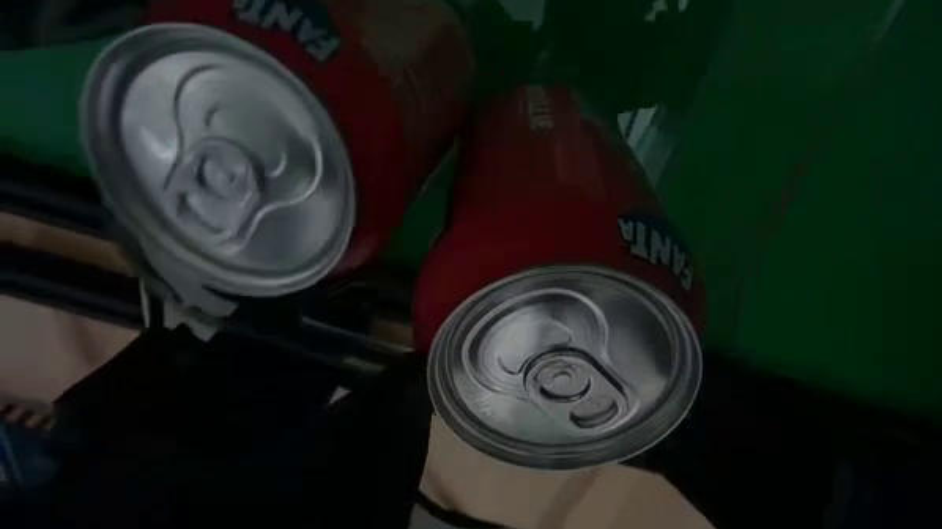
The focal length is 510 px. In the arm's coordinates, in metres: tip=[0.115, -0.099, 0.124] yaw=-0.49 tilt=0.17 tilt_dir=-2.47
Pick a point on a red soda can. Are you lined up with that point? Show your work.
Red soda can: pixel (558, 299)
Spot straight below the gripper: (555, 376)
Offset right in the image: about 0.000 m
Offset up in the image: about 0.024 m
Image right, in the arm's axes = (cos(yaw), sin(yaw)) = (cos(-0.49), sin(-0.49)) = (0.882, -0.471)
Image up, in the arm's axes = (-sin(yaw), cos(yaw)) = (0.471, 0.882)
Move = offset right * image right + offset up * image up = 0.000 * (0.882, -0.471) + 0.024 * (0.471, 0.882) = (0.011, 0.021) m
Goal = tip + move = (0.115, -0.099) + (0.011, 0.021) = (0.126, -0.078) m
Length of the move = sqrt(0.011^2 + 0.021^2) = 0.024 m
Lined up (within 0.02 m)? 0.024 >= 0.02, so no
